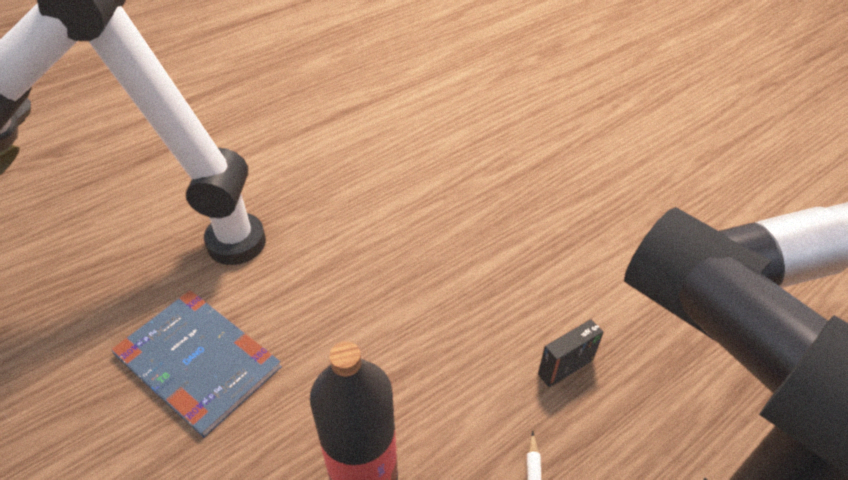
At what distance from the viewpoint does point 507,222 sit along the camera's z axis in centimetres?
118.5

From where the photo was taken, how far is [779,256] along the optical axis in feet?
2.072

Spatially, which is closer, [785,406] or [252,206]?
[785,406]

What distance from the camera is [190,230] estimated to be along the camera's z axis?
1169 millimetres

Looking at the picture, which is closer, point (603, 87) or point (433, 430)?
point (433, 430)

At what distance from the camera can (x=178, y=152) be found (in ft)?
3.136

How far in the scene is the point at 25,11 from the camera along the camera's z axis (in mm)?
1696

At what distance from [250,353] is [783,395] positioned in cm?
73.0

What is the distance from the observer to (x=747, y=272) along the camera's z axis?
23.24 inches

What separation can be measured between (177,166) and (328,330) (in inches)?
20.30

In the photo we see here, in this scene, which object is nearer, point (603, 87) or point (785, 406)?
point (785, 406)

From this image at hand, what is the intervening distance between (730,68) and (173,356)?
135.8 centimetres

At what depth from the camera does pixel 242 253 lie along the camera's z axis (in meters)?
1.095

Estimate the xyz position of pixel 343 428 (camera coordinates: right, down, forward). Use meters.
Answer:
(-0.082, 0.191, 0.658)

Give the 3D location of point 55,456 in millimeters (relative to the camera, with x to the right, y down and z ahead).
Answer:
(-501, 295, 883)

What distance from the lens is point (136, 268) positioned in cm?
110.8

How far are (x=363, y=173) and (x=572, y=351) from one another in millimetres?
566
